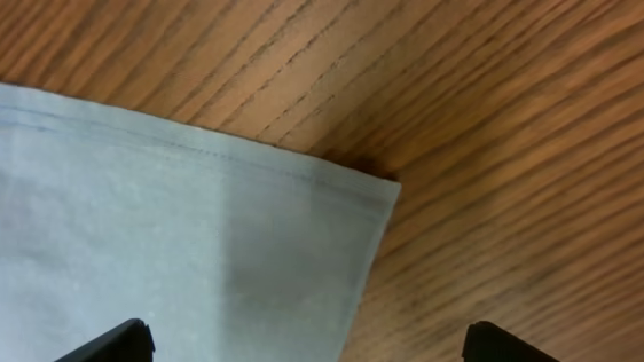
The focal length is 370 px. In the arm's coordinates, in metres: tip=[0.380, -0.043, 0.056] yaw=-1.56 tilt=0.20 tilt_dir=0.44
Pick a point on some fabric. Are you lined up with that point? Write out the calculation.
Fabric: pixel (128, 215)
Where the gripper would land: (320, 250)
Offset right in the picture ~ -0.084 m
Offset up in the picture ~ 0.012 m
Picture right, in the arm's axes = (cos(yaw), sin(yaw)) = (cos(-1.56), sin(-1.56)) = (0.011, -1.000)
Picture up, in the arm's axes = (-sin(yaw), cos(yaw)) = (1.000, 0.011)
Move = offset right * picture right + offset up * picture up = -0.084 * (0.011, -1.000) + 0.012 * (1.000, 0.011) = (0.011, 0.084) m
New position = tip + move = (0.380, -0.043) + (0.011, 0.084) = (0.391, 0.041) m
Distance to move = sqrt(0.011**2 + 0.084**2) = 0.085 m
Lined up (within 0.02 m)? 0.085 >= 0.02, so no
